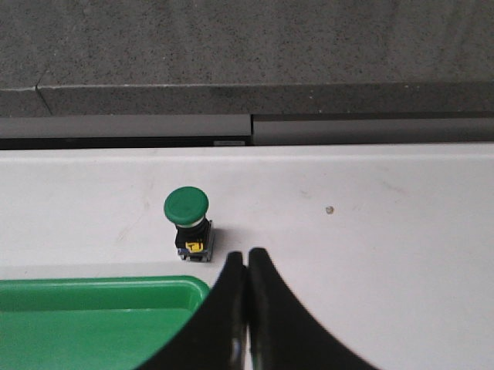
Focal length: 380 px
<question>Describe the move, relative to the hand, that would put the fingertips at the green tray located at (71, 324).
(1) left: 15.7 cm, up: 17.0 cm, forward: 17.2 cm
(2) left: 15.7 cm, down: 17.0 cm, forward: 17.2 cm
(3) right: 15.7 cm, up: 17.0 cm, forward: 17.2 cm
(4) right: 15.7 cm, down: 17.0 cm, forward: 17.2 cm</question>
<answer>(2)</answer>
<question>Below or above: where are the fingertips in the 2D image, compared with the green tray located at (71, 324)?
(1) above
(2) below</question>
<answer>(1)</answer>
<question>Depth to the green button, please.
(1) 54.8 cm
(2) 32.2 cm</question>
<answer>(2)</answer>
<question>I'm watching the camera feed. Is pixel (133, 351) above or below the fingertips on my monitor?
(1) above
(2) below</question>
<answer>(2)</answer>
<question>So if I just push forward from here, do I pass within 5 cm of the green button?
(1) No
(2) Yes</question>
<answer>(1)</answer>
